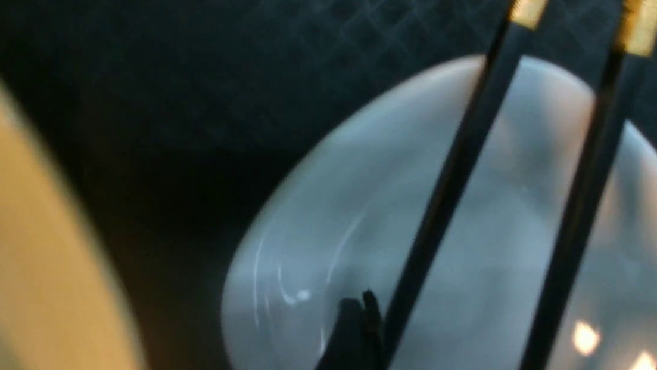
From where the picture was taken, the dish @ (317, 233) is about 15.5 centimetres away.
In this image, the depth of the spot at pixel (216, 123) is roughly 15.3 centimetres.
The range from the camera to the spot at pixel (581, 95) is 14.7 centimetres.
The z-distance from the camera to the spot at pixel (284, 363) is 16.0 centimetres.
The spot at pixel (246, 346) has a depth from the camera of 15.7 centimetres.
